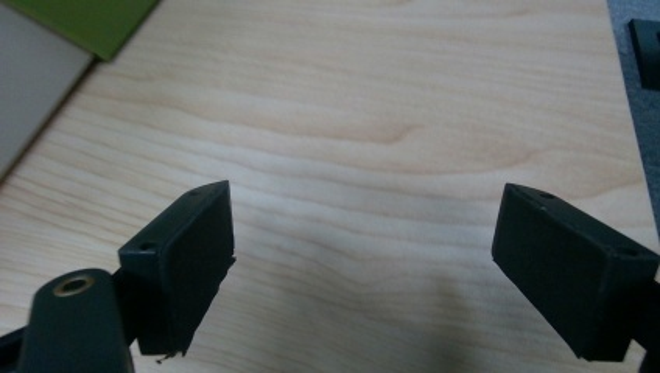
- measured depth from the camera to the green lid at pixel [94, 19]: 164 mm
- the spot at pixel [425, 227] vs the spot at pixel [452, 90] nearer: the spot at pixel [425, 227]
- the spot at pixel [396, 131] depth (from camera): 151 mm
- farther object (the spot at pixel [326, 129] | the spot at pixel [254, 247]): the spot at pixel [326, 129]
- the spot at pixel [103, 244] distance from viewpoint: 130 mm
